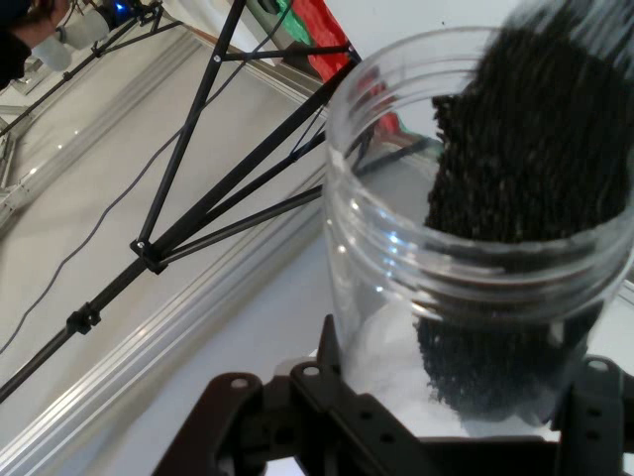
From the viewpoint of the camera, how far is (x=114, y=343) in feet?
4.666

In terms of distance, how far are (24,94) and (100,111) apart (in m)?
1.759

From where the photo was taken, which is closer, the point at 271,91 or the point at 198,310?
the point at 198,310

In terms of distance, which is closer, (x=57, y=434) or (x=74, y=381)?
(x=57, y=434)

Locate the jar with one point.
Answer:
[396,297]

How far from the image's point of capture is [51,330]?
1718 mm

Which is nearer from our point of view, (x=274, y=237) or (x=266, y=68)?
(x=274, y=237)

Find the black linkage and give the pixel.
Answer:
(327,416)

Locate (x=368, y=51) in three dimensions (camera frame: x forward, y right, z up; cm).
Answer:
(71.0, 6.1, 22.2)

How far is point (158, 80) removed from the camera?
293.6 cm

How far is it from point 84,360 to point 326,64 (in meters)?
0.904

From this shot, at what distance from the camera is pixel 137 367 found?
1.136 meters

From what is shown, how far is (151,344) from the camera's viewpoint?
1133mm

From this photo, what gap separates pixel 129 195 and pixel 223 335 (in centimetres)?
113.0

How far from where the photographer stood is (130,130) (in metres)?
2.641

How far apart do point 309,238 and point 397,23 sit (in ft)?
2.030

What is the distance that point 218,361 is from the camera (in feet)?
3.537

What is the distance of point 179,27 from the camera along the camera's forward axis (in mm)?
3176

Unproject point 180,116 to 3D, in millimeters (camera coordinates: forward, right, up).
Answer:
(2348, -530, 479)
